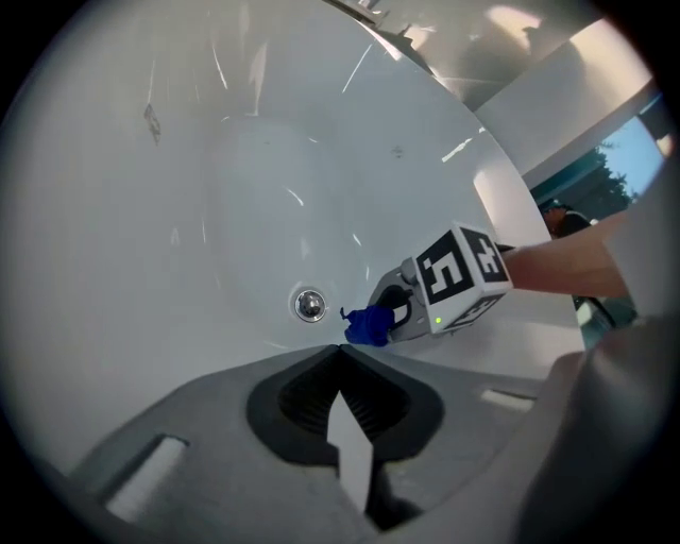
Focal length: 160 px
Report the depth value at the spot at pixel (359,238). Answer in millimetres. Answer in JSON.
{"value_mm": 415}
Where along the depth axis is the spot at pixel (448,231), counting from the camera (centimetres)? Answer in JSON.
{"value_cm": 11.8}
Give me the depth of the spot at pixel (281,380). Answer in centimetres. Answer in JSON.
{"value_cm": 6.2}
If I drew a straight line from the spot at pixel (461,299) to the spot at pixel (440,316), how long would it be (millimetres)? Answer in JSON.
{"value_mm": 25}
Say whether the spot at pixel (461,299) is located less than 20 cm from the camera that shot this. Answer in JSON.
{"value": true}
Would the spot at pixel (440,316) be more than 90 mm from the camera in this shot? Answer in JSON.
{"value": true}
